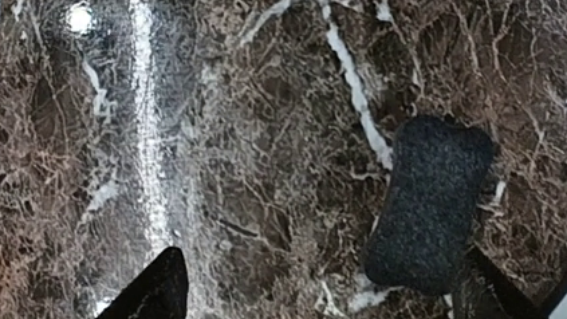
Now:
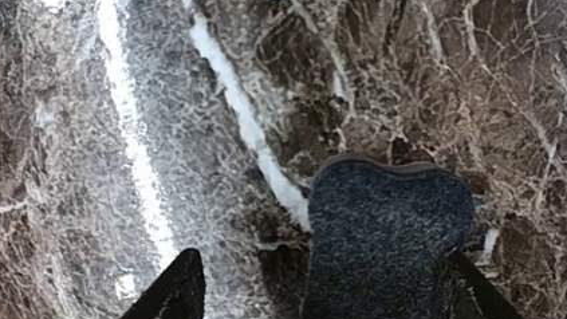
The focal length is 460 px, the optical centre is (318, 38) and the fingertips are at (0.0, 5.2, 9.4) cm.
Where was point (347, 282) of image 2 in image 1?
[417, 188]
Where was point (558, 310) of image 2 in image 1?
[543, 250]
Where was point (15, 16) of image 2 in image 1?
[193, 5]
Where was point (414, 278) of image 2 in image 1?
[457, 191]
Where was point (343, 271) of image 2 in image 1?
[415, 181]
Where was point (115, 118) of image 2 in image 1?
[266, 82]
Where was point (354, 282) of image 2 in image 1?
[421, 189]
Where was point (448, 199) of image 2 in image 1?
[479, 142]
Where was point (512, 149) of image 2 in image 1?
[516, 130]
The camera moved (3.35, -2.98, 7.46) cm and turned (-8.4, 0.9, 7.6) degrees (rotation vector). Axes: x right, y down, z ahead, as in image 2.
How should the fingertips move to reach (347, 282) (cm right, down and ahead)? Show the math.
Match in image 1: (417, 188)
Lens distortion: large, but it has little effect on this depth
Without the rotation = (417, 188) rotated by (8.4, -0.9, -7.6) degrees = (420, 103)
Parallax in y = 103 - 282 = -179 px
Pixels from centre = 103 - 38 = 65 px
Depth = (focal length * move down - pixels from centre * move ahead) / parallax = (460 * (-2.98) - 65 * 7.46) / (-179) = (-1370.8 - 484.9) / (-179) = -1855.7 / (-179) = 10.4 cm
Right of the camera ≈ 0.7 cm
Down from the camera ≈ 6.1 cm
Offset = (right, down, depth) - fingertips = (0.7, 6.1, 10.4) - (0.0, 5.2, 9.4) = (0.7, 0.9, 1.0) cm
Is that point where the fingertips would close? maybe
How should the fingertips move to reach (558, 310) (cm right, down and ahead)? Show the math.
Match in image 1: (543, 250)
Lens distortion: too large to triangulate
Estimated depth ≈ 11.1 cm
Right of the camera ≈ 7.4 cm
Down from the camera ≈ 8.3 cm
Offset = (right, down, depth) - fingertips = (7.4, 8.3, 11.1) - (0.0, 5.2, 9.4) = (7.4, 3.1, 1.7) cm
Is that point where the fingertips would close? no
